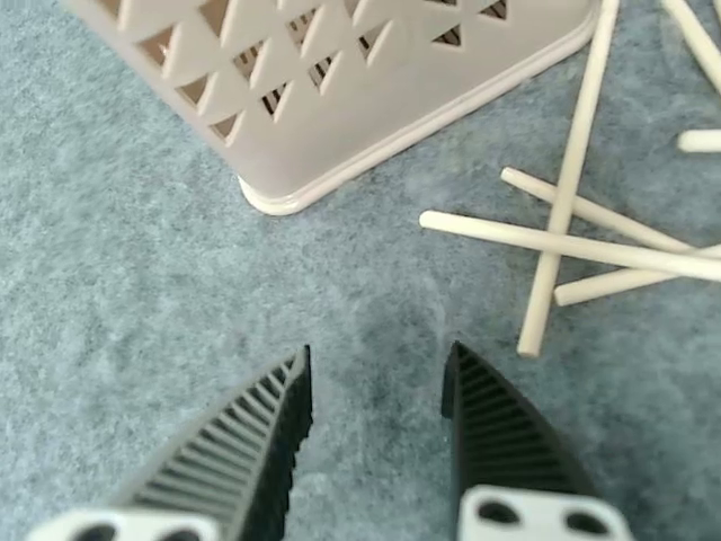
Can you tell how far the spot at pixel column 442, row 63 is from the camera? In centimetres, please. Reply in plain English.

From the lens, the spot at pixel column 442, row 63 is about 15.0 centimetres away.

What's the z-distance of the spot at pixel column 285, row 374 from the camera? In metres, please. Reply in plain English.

The spot at pixel column 285, row 374 appears at a camera distance of 0.114 metres.

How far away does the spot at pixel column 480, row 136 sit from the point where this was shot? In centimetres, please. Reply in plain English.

The depth of the spot at pixel column 480, row 136 is 16.9 centimetres.

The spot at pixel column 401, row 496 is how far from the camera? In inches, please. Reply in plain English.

Relative to the camera, the spot at pixel column 401, row 496 sits at a depth of 5.6 inches.

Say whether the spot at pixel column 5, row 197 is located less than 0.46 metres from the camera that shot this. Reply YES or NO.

YES

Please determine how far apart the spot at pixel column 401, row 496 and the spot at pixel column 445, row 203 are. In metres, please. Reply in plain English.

Going straight from the spot at pixel column 401, row 496 to the spot at pixel column 445, row 203 covers 0.089 metres.

